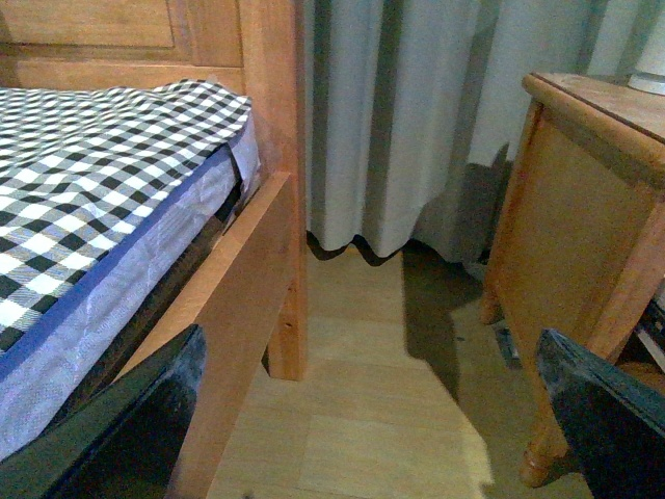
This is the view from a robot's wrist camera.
Input: Euclidean distance, fingertips → the checked mattress at (95, 177) in inches? Digits only.
Output: 9.1
